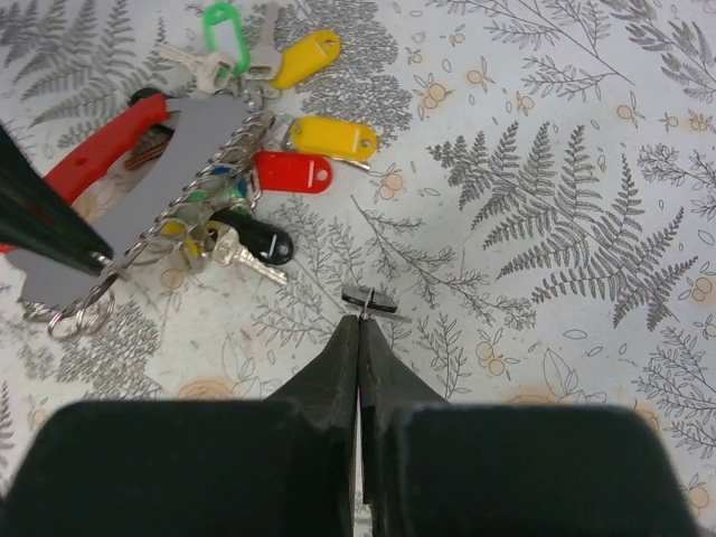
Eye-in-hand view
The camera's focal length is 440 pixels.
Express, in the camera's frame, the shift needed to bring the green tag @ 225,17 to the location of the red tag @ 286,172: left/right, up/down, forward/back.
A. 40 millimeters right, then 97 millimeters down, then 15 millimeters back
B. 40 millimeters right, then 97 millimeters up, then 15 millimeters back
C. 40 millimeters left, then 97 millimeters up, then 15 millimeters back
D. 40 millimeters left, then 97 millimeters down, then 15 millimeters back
A. 40 millimeters right, then 97 millimeters down, then 15 millimeters back
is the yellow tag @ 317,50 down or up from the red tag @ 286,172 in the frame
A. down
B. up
B. up
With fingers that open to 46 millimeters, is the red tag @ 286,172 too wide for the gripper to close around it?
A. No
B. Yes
A. No
